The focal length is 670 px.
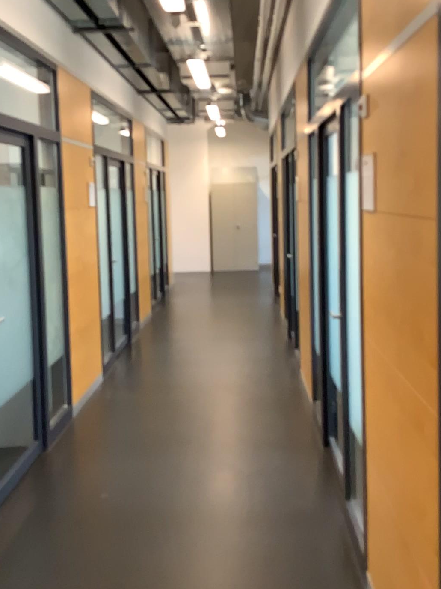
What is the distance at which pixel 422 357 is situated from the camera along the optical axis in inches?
73.1

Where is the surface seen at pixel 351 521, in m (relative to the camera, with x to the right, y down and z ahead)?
(0.58, 1.00, 3.09)

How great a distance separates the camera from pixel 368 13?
88.2 inches

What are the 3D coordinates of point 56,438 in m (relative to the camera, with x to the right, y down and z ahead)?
(-1.10, 0.96, 4.61)

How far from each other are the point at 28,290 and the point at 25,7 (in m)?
1.77

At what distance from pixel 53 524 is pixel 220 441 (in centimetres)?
137

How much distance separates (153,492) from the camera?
3.79m

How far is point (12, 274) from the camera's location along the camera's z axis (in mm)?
4141

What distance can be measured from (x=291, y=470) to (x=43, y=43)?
3.17 meters

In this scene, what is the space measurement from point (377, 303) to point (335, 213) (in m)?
1.55

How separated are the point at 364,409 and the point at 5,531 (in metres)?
1.90

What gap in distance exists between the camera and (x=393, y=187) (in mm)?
2117

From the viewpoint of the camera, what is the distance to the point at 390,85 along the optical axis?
6.88 feet

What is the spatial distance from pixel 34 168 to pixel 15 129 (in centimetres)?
57

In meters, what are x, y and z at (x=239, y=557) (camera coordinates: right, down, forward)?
(0.09, 1.18, 3.14)

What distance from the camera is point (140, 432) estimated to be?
473cm

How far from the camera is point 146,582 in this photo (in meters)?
2.96

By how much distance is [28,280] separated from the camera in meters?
4.32
